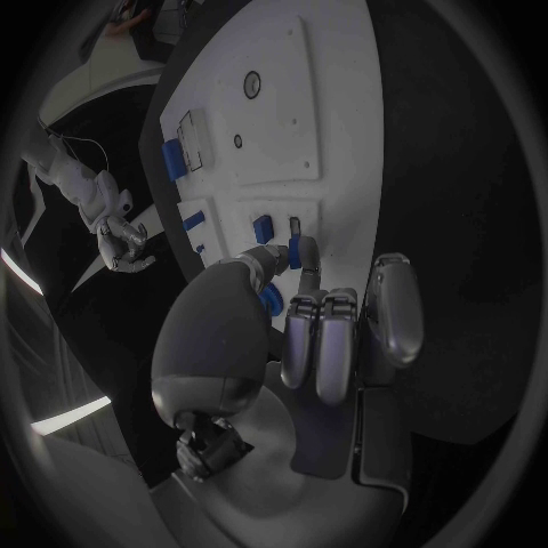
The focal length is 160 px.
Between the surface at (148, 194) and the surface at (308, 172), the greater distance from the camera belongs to the surface at (148, 194).
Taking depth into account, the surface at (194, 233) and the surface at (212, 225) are 9.7 cm apart.
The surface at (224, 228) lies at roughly 25.4 cm from the camera.
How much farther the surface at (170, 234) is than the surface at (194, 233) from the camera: 21.6 cm.
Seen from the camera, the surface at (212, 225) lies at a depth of 24.8 cm.
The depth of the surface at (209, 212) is 23.7 cm.
